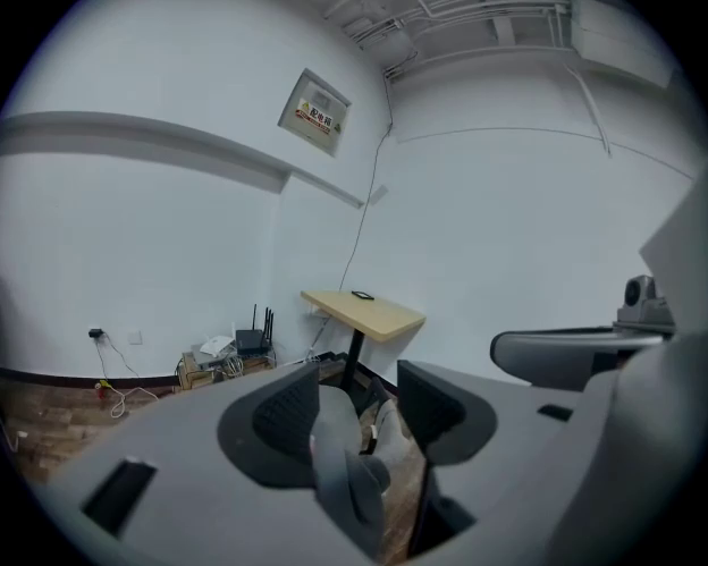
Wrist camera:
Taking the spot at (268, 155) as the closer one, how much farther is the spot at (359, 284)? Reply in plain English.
About 706 millimetres.
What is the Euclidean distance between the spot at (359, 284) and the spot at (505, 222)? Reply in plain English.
My estimate is 1112 millimetres.
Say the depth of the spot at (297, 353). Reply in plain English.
The depth is 1201 millimetres.
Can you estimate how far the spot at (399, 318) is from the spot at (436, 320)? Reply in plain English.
It comes to 314 millimetres.
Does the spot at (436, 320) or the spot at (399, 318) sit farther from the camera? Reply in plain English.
the spot at (436, 320)
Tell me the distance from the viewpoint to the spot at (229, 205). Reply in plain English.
About 745 millimetres from the camera.
